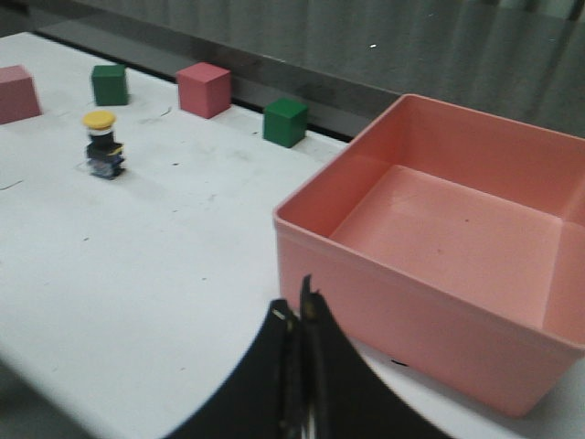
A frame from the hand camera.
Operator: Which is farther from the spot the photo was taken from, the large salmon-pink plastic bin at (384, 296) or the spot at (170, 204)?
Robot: That's the spot at (170, 204).
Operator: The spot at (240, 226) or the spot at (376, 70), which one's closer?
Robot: It's the spot at (240, 226).
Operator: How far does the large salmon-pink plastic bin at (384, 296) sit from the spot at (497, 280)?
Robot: approx 17.9 cm
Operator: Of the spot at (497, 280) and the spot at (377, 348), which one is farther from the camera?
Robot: The more distant is the spot at (497, 280).
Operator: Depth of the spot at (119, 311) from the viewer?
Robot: 40.2 cm from the camera.
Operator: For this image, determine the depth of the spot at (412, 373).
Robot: Its depth is about 36.6 cm.
